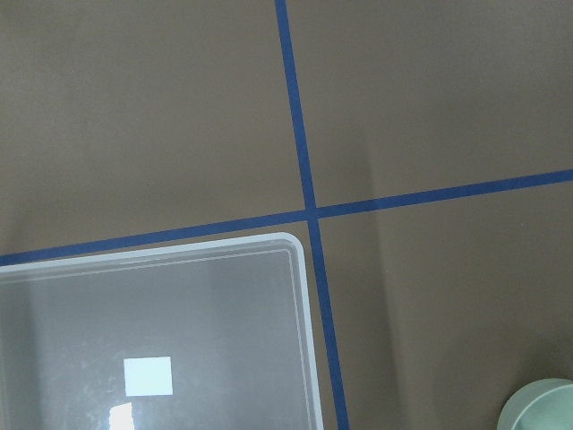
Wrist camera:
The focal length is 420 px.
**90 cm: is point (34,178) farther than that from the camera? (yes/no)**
No

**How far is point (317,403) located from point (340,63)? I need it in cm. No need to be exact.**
Just about 28 cm.

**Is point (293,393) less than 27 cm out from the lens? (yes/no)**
No

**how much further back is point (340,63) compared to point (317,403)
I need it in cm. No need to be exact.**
11 cm, approximately.

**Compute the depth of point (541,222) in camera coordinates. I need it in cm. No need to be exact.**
Around 36 cm.

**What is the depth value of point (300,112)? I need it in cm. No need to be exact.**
Point (300,112) sits about 38 cm away.

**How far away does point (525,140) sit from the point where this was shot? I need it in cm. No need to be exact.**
About 36 cm.

